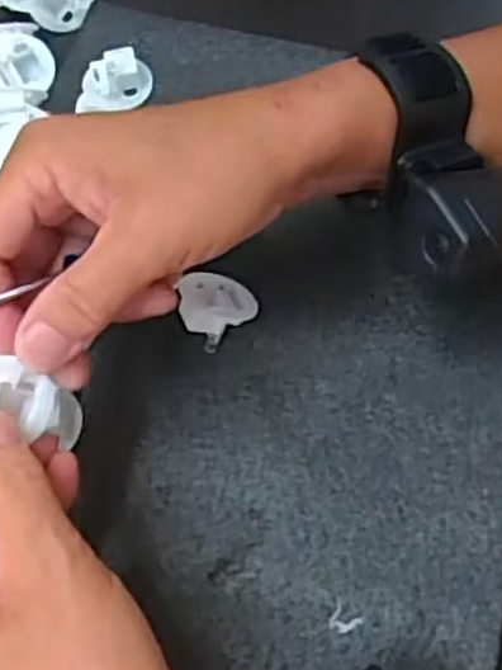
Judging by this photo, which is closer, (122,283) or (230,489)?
(122,283)

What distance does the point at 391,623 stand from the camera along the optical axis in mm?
319

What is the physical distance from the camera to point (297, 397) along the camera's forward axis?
0.351 m

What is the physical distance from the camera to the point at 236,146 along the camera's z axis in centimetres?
26.7

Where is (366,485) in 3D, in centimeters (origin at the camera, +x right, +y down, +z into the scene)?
(4.5, 5.7, 33.6)

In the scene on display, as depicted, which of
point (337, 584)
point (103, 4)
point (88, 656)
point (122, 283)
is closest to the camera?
point (88, 656)

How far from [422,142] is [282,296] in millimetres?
98

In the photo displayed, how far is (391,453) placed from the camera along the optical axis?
339 mm

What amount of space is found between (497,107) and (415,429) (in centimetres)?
13.0

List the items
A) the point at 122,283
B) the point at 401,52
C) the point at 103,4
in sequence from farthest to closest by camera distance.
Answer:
the point at 103,4 → the point at 401,52 → the point at 122,283

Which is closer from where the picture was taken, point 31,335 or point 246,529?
point 31,335

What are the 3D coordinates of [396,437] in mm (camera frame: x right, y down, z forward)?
(58, 39, 342)

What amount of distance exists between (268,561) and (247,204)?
13.8 centimetres

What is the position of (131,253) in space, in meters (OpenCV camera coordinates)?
(-0.036, -0.026, 0.263)

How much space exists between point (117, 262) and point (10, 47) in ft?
0.676

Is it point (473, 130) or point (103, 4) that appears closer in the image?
point (473, 130)

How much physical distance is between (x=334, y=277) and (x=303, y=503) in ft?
0.314

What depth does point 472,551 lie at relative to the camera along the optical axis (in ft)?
1.059

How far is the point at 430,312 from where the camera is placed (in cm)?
35.7

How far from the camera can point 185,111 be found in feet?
0.905

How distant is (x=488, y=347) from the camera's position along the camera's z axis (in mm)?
348

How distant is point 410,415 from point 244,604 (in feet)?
0.309

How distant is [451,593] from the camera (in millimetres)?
319
